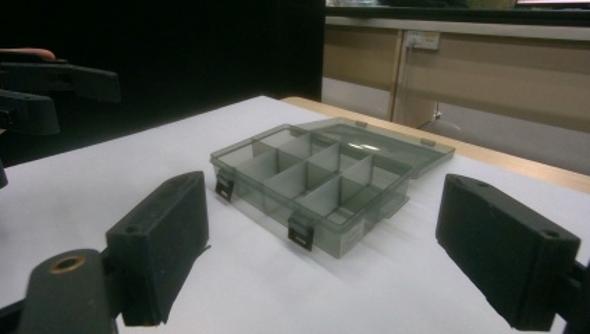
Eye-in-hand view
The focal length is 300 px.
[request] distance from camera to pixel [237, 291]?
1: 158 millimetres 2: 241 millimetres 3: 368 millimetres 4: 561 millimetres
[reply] 2
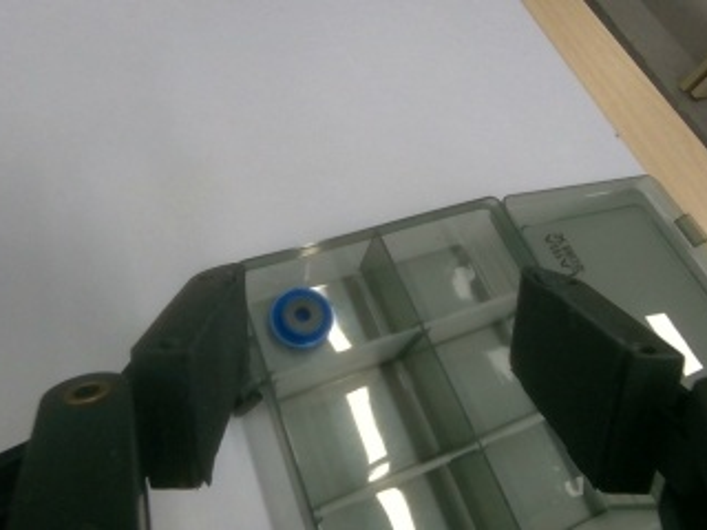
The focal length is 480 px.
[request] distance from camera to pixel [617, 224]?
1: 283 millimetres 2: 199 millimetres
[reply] 1
